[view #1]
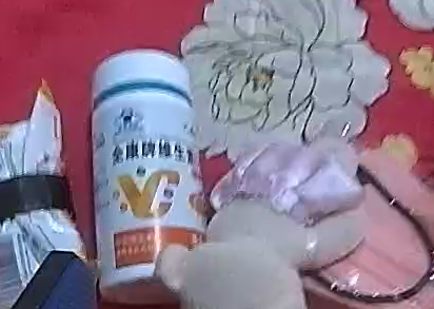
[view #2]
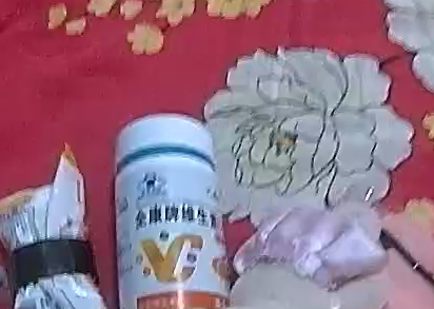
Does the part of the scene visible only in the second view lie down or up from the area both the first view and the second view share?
up
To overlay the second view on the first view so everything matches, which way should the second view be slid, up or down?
up
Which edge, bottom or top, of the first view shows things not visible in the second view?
bottom
